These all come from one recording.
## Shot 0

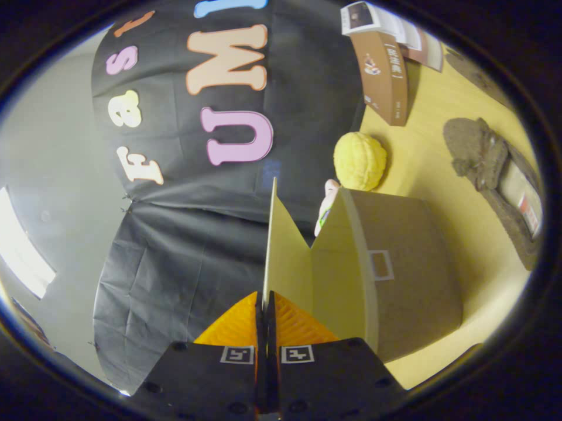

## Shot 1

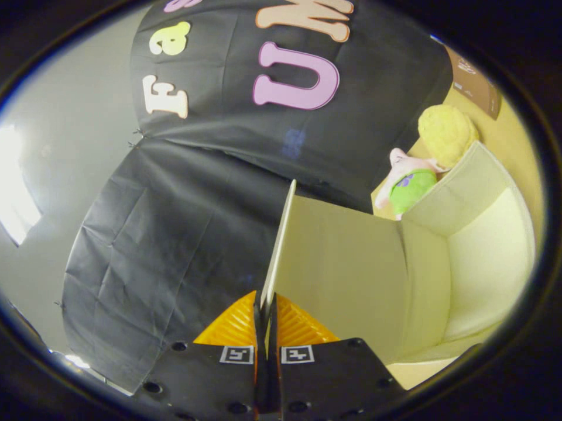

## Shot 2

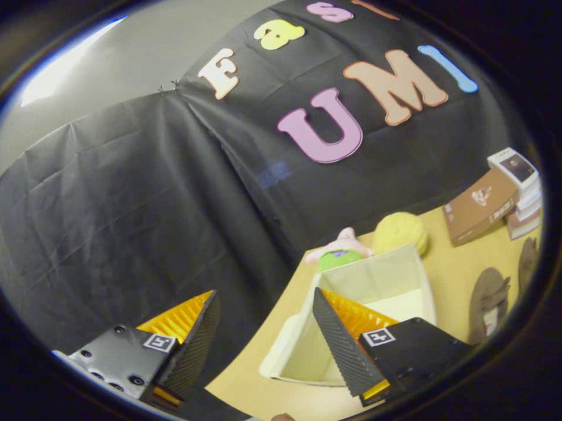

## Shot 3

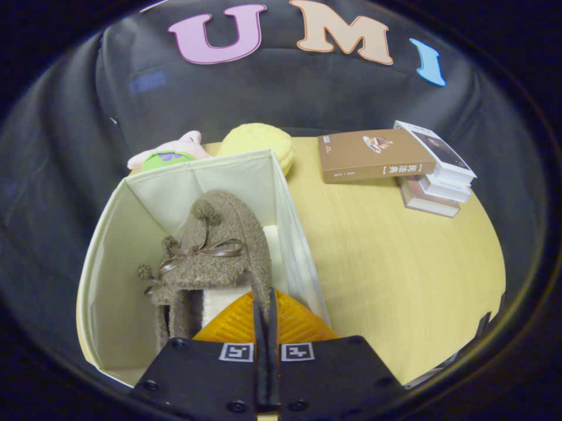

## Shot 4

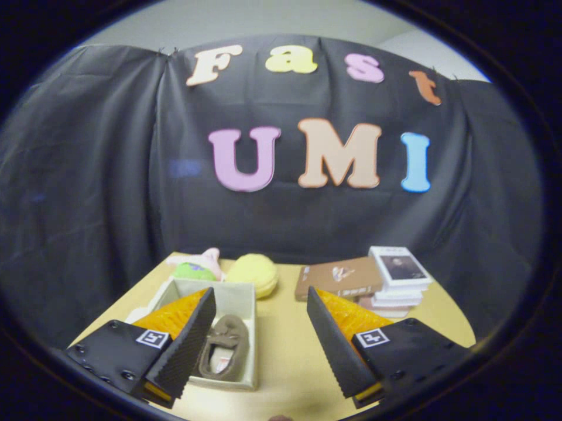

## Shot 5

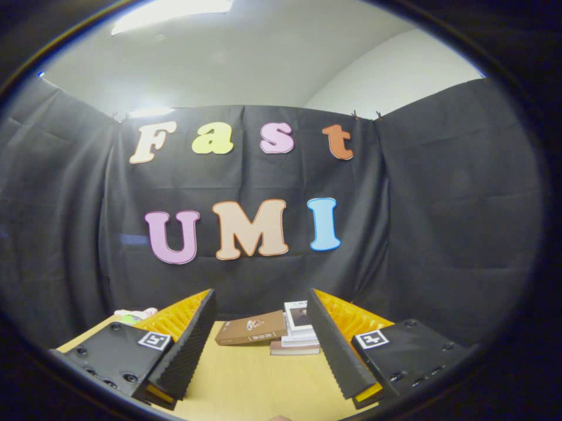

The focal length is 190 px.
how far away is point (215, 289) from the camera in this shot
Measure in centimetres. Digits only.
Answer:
86.4
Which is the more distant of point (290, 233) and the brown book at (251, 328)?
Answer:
point (290, 233)
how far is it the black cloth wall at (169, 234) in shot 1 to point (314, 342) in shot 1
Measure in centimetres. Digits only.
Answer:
79.3
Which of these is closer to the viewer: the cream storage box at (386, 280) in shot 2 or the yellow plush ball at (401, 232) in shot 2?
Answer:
cream storage box
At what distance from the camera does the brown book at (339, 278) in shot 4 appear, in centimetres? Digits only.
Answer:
54.4
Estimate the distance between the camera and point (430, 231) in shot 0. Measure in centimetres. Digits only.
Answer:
20.6
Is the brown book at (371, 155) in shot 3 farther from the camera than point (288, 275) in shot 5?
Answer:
no
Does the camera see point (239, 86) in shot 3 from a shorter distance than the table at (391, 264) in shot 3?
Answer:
no
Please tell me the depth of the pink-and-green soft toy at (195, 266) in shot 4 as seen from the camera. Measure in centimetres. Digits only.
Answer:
53.2
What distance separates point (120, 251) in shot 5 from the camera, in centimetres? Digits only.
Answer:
79.0
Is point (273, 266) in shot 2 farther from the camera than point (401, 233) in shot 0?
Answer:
yes
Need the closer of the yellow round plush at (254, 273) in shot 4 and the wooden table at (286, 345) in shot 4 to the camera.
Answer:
wooden table
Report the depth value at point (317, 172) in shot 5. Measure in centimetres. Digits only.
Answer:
108.8
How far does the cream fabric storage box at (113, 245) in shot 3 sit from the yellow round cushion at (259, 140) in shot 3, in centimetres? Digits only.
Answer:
31.9
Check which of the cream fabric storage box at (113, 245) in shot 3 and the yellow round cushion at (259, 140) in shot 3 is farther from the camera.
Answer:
yellow round cushion
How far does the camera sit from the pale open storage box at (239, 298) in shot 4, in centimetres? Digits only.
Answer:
38.7
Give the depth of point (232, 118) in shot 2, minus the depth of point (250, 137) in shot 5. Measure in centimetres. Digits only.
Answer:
-21.1
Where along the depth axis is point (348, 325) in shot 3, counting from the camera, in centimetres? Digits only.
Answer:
23.2
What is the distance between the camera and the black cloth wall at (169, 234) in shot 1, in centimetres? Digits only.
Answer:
70.1
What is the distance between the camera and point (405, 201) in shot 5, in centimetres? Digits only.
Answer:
96.0
